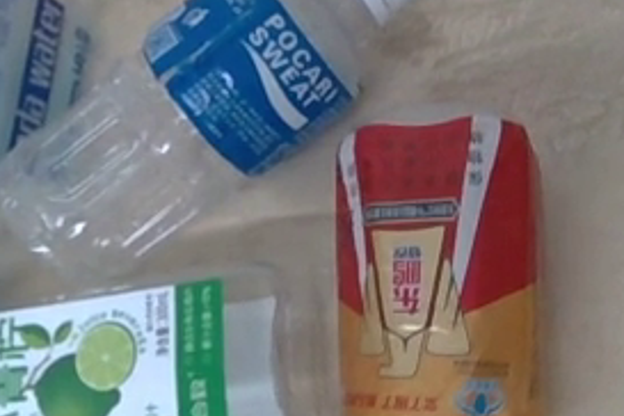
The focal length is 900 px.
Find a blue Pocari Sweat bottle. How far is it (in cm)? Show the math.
Pixel: (245, 72)
Opposite edges: (159, 23), (267, 168)
Size in the image = √((267 - 159)² + (168 - 23)²) = 181 px
Real size ≈ 6.0 cm
Depth = focal length × real size / size in the image = 900 × 6.0 / 181 = 29.8 cm
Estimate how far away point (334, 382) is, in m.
0.298
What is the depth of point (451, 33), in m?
0.328
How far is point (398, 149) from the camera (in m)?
0.257
